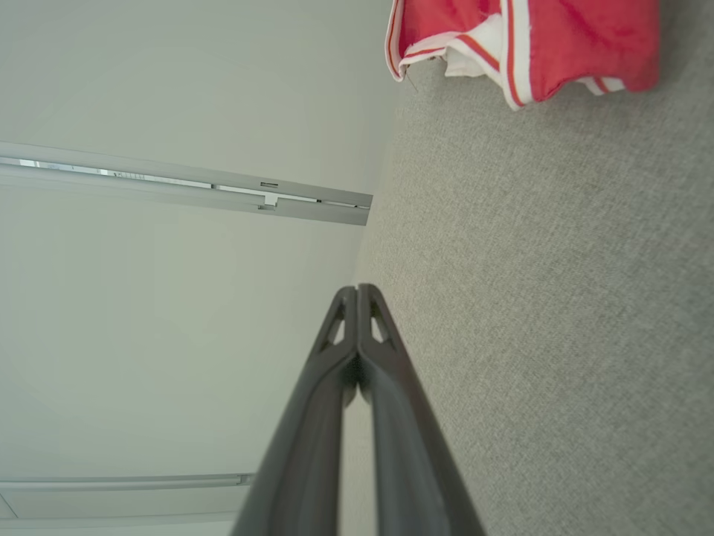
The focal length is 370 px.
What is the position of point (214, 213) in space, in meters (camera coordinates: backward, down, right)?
(-0.727, -0.110, -0.286)

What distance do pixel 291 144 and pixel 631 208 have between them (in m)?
0.65

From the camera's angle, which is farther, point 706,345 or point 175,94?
point 175,94

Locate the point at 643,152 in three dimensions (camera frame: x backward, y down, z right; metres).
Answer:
(-0.134, -0.042, 0.104)

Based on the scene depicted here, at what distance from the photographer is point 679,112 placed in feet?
0.40

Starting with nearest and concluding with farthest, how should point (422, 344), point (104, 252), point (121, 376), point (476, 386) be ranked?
point (476, 386) → point (422, 344) → point (104, 252) → point (121, 376)

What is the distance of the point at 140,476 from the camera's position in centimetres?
105.0

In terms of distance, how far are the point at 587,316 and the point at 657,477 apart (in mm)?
58

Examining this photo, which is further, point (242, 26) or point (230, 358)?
point (230, 358)

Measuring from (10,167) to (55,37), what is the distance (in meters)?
0.24

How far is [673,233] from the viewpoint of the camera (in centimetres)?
12.3

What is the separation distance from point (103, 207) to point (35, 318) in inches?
12.09

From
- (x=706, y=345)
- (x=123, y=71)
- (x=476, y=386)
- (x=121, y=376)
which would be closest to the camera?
(x=706, y=345)

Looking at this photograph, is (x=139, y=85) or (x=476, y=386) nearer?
(x=476, y=386)

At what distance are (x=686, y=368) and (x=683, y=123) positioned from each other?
80 mm

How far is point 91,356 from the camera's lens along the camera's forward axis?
810mm

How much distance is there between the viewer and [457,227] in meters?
0.24

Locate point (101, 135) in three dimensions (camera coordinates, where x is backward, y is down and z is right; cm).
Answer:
(-62.1, -23.3, -45.0)

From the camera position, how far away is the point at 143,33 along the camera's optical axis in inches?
22.13

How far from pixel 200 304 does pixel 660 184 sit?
833 mm

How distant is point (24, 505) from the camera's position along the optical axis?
3.324ft

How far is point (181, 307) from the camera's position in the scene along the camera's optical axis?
31.71 inches

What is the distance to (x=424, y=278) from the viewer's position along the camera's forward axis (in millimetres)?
277
